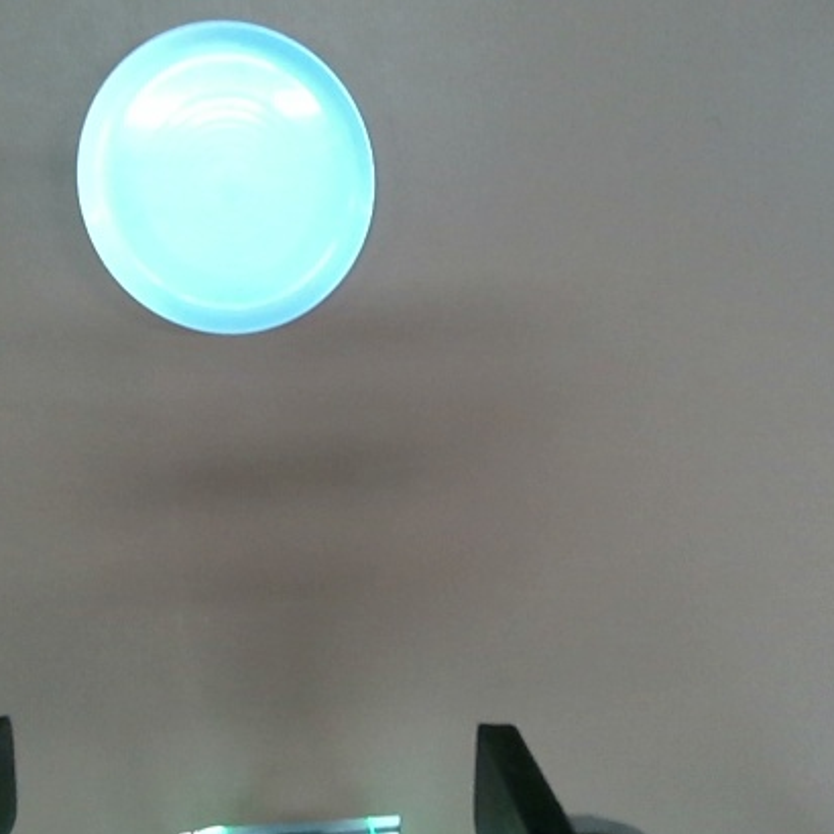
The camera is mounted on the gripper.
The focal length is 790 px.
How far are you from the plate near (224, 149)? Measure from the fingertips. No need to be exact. roughly 42 cm
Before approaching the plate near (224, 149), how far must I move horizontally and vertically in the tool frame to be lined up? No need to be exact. left by 4 cm, up by 21 cm
